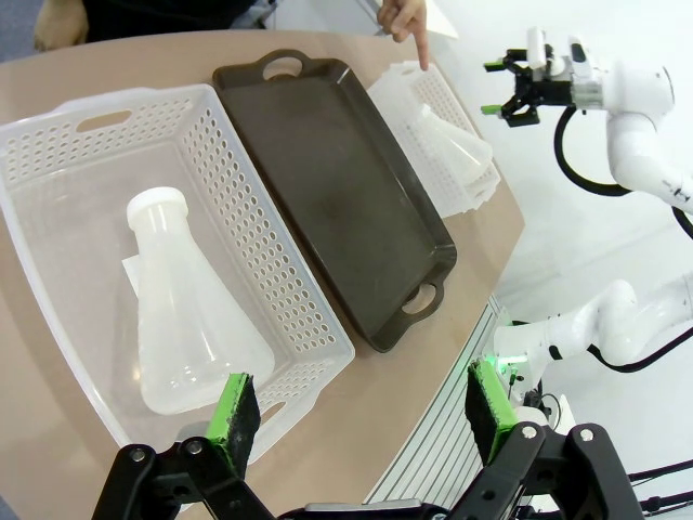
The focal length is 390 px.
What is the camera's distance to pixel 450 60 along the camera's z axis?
4.786 ft

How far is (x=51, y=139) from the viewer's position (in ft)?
0.749

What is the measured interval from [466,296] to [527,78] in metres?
0.393

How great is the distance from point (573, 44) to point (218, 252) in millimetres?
573

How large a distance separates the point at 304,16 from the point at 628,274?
195.0 centimetres

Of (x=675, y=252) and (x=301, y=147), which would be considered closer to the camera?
(x=301, y=147)

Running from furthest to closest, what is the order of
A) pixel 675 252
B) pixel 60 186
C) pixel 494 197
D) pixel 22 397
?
1. pixel 675 252
2. pixel 494 197
3. pixel 60 186
4. pixel 22 397

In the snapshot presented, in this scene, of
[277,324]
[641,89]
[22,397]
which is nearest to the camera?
[22,397]

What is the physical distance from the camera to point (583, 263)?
57.99 inches

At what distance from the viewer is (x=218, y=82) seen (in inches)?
15.75

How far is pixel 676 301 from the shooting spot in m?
0.611

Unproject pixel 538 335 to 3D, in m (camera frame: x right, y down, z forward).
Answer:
(0.476, 0.172, 0.883)

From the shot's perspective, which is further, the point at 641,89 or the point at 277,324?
the point at 641,89

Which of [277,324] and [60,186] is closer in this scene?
[60,186]

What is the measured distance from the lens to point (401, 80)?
24.06 inches

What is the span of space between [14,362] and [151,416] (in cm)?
12.1

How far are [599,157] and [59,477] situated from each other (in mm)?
1691

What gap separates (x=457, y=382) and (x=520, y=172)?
105.4 centimetres

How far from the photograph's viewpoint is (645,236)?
1254mm

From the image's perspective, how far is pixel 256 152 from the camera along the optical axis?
43.0 cm

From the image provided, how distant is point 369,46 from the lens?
730 mm

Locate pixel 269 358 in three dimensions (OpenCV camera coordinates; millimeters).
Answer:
(-61, 72, 298)

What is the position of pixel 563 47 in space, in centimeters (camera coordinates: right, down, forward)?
(82.1, -82.6, 116.0)
